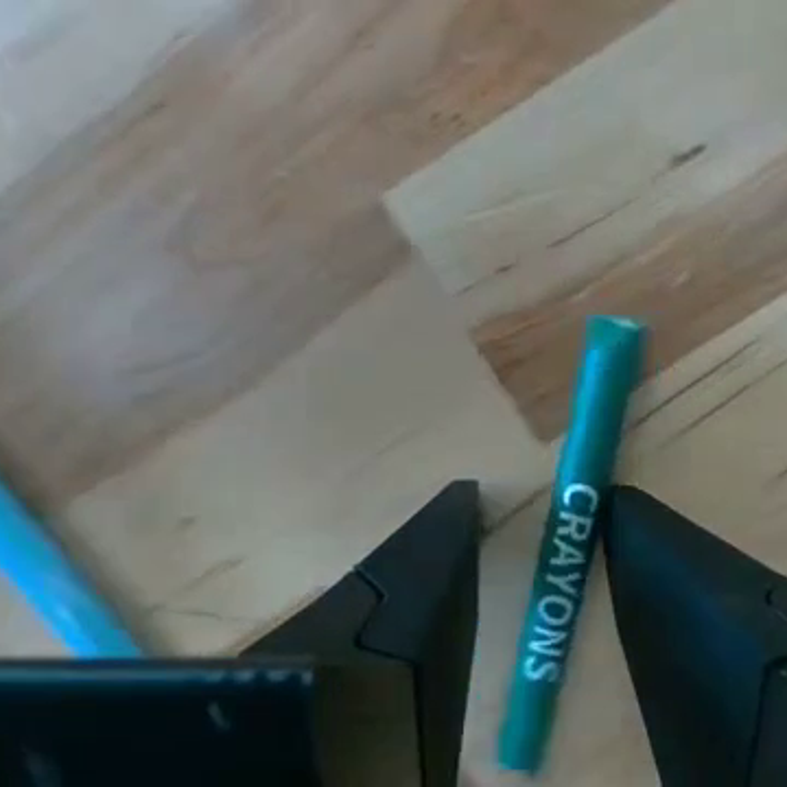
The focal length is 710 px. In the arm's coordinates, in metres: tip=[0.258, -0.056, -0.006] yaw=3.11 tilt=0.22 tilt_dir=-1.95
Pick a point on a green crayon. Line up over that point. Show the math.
Green crayon: pixel (580, 438)
Where the gripper would land: (551, 523)
Gap right in the image ≈ 0.003 m
Gap up in the image ≈ 0.015 m
Image right, in the arm's axes = (cos(yaw), sin(yaw)) = (cos(3.11), sin(3.11)) = (-1.000, 0.032)
Image up, in the arm's axes = (-sin(yaw), cos(yaw)) = (-0.032, -1.000)
Move = gap right × image right + gap up × image up = 0.003 × (-1.000, 0.032) + 0.015 × (-0.032, -1.000) = (-0.003, -0.015) m
Target = tip + move = (0.258, -0.056) + (-0.003, -0.015) = (0.255, -0.071) m
Distance to move = √((-0.003)² + (-0.015)²) = 0.015 m
Lined up before the move (within 0.02 m)? 0.015 < 0.02, so yes
